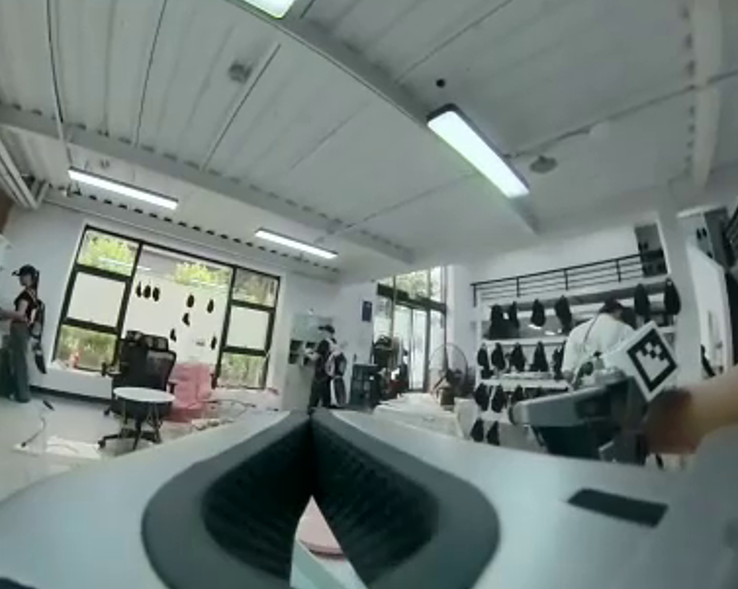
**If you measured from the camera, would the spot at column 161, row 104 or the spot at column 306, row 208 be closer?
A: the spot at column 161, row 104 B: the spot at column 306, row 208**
A: the spot at column 161, row 104

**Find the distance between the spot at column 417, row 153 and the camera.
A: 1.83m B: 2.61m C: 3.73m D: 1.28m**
B: 2.61m

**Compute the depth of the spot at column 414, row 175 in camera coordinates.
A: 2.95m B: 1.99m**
A: 2.95m

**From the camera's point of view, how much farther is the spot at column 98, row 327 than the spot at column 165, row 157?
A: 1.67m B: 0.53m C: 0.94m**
C: 0.94m

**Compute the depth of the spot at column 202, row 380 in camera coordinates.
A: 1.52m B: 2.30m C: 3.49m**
C: 3.49m

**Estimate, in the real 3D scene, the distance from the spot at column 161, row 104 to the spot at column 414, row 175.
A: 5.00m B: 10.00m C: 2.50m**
C: 2.50m

